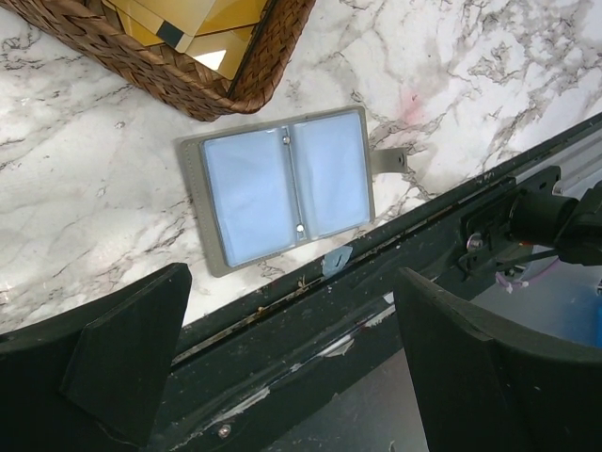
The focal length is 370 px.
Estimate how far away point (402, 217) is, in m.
0.383
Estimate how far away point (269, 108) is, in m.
0.277
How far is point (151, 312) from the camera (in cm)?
11.3
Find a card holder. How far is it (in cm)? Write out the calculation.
Position in the image: (280, 185)
Opposite edges: (270, 123), (296, 246)
Size in the image = √((296 - 270)² + (246 - 123)²) = 126 px
True size ≈ 9.9 cm
Distance = focal length × true size / size in the image = 370 × 9.9 / 126 = 29.1 cm
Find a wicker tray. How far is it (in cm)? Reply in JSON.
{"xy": [179, 80], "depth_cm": 17.3}
